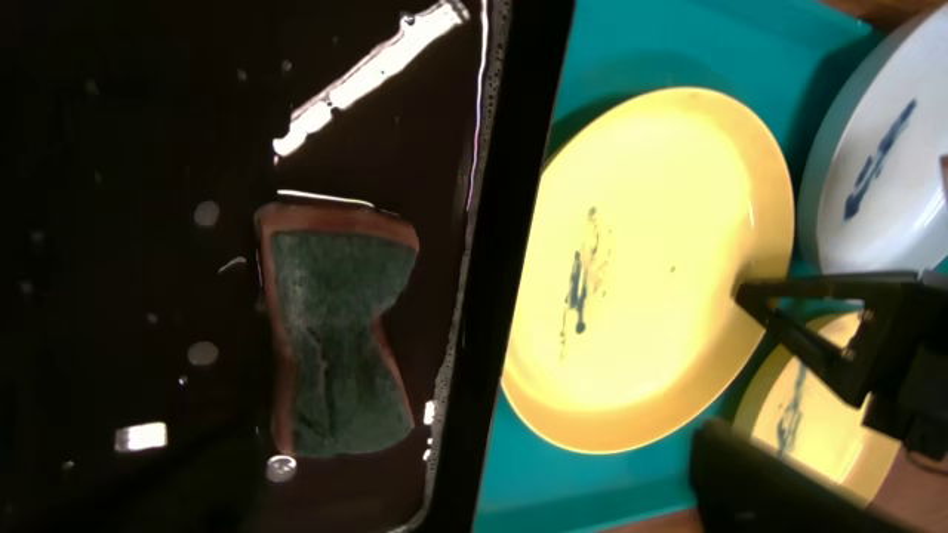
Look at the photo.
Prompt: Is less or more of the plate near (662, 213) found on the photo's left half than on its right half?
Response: less

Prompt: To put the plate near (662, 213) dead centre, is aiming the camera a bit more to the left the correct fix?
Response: no

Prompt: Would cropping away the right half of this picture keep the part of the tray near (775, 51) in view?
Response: no

